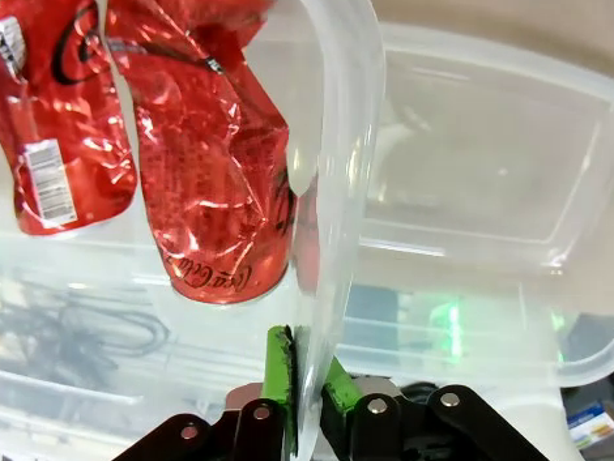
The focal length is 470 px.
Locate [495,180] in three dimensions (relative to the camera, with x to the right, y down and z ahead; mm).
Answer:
(132, -35, 314)

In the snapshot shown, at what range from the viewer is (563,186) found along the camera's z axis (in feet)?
1.015

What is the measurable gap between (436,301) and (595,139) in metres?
0.185

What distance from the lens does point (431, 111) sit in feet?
0.947

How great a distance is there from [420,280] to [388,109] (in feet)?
0.496

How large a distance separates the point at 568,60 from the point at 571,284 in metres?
0.199

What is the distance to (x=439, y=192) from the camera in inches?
12.79

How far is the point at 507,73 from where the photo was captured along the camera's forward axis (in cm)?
26.5

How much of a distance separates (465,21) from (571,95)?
0.088 m

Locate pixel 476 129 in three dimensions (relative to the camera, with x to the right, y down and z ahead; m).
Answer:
(0.110, -0.066, 0.292)

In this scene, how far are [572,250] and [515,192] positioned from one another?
3.20 inches

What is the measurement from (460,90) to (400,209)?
9.8 centimetres

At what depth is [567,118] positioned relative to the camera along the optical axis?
0.910ft

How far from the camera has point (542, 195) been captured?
0.316m

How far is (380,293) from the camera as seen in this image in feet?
1.275

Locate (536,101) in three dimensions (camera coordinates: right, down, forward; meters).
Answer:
(0.147, -0.084, 0.274)

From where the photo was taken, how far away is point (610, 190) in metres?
0.305

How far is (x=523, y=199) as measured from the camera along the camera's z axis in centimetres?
32.0
